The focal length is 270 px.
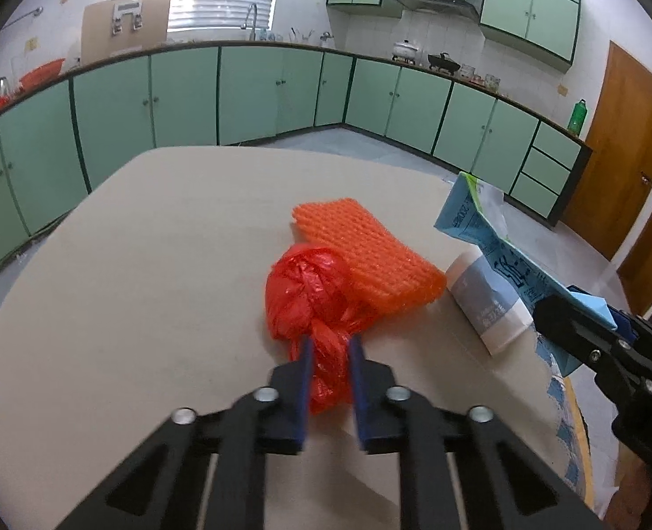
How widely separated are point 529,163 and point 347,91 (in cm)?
167.6

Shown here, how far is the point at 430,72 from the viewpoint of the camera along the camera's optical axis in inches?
63.58

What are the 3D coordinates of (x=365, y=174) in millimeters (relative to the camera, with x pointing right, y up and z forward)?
(52, 121, 348)

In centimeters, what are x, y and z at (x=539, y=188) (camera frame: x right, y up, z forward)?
(157.5, 58.1, 149.8)

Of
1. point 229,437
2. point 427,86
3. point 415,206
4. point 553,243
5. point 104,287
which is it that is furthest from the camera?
point 427,86

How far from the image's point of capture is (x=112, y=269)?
0.572 ft

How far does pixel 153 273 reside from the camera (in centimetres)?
17.9

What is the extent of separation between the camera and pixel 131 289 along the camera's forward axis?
165 mm

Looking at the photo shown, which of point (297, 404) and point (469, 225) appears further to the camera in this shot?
point (469, 225)

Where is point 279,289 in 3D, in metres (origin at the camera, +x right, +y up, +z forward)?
(-0.025, -0.013, 0.140)

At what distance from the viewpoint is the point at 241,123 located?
1560 millimetres

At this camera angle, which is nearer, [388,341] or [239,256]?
[388,341]

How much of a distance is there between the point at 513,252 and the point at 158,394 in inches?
7.68

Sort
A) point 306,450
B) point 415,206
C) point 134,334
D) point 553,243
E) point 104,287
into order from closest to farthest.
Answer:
point 306,450 → point 134,334 → point 104,287 → point 415,206 → point 553,243

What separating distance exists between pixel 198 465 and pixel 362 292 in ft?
0.421

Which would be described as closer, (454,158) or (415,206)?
(415,206)

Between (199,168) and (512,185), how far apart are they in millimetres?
2119

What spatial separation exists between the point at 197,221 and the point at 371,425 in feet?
0.750

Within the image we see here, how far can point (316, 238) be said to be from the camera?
0.671 ft

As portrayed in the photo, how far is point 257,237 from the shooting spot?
0.224m

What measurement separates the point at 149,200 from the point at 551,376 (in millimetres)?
422

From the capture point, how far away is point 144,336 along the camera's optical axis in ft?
0.463

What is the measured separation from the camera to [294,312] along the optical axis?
0.131m
